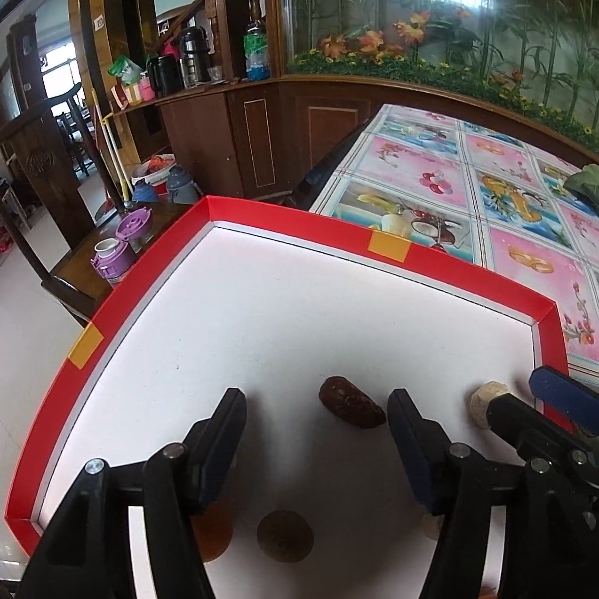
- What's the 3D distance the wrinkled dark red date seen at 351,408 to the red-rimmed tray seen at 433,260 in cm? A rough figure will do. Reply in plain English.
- ~10 cm
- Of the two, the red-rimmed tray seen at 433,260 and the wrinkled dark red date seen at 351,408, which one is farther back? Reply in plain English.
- The red-rimmed tray, I'd say.
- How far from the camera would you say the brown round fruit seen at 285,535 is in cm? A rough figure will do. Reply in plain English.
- I'd say 9 cm.
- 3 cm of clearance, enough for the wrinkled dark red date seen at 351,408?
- Yep
